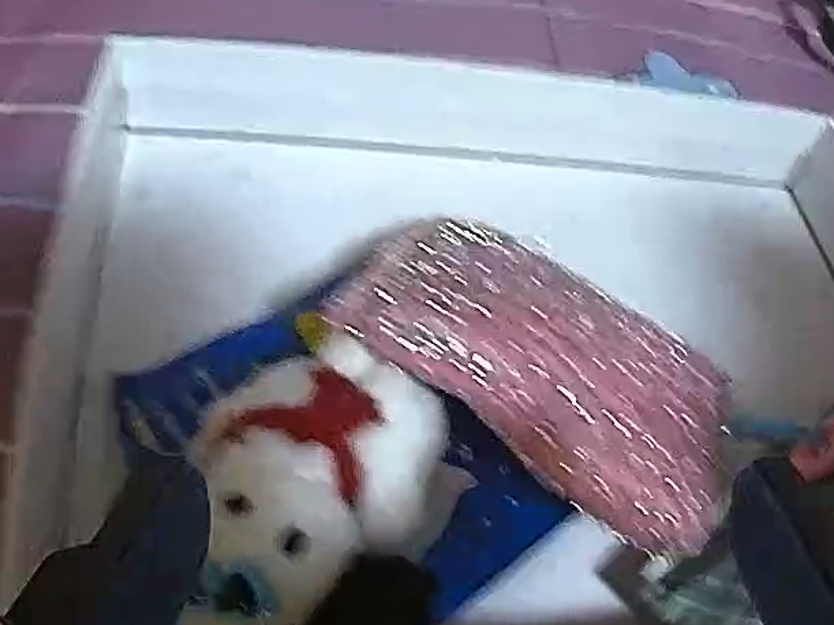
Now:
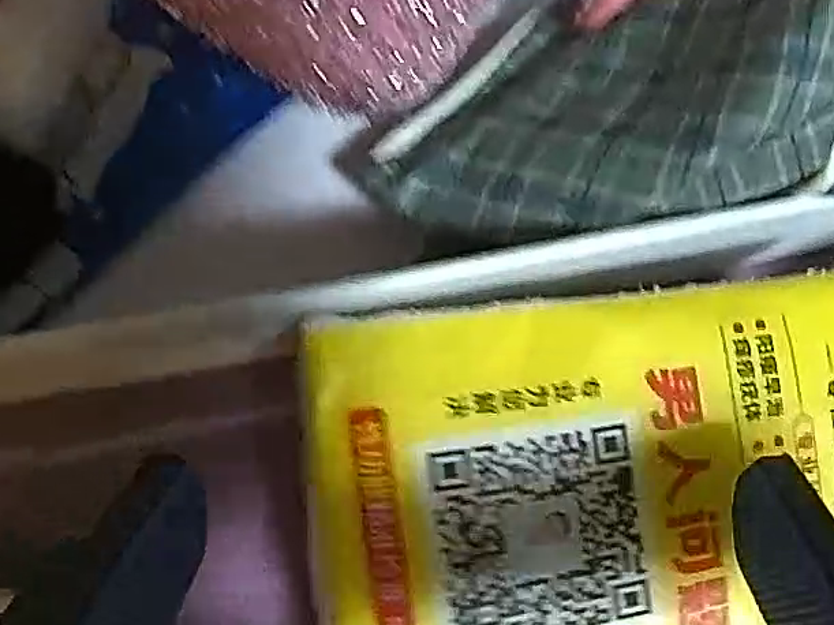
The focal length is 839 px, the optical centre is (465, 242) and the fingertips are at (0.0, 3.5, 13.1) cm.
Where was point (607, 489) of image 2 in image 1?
out of view
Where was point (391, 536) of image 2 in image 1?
out of view
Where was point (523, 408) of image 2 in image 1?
out of view
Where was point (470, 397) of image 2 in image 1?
out of view
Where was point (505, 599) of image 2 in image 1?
out of view
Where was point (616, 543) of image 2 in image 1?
out of view
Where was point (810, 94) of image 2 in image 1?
out of view
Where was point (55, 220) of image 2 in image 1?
[424, 618]
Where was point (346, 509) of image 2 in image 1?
out of view
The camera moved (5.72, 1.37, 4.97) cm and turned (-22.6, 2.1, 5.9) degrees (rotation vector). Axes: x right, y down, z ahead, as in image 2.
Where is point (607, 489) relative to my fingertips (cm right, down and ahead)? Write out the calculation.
In image 1: out of view, so can't triangulate
Depth ≈ 11.7 cm
Right of the camera ≈ 2.1 cm
Down from the camera ≈ 3.6 cm
Offset = (right, down, depth) - fingertips = (2.1, 3.6, 11.7) - (0.0, 3.5, 13.1) = (2.1, 0.1, -1.4) cm
Is that point where the fingertips would close? maybe
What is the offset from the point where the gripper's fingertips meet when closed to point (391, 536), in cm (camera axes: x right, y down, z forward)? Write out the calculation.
In image 1: out of view, so can't triangulate
Depth ≈ 11.1 cm
Right of the camera ≈ -1.0 cm
Down from the camera ≈ 4.1 cm
Offset = (right, down, depth) - fingertips = (-1.0, 4.1, 11.1) - (0.0, 3.5, 13.1) = (-1.0, 0.6, -2.0) cm
Is that point where the fingertips would close? yes
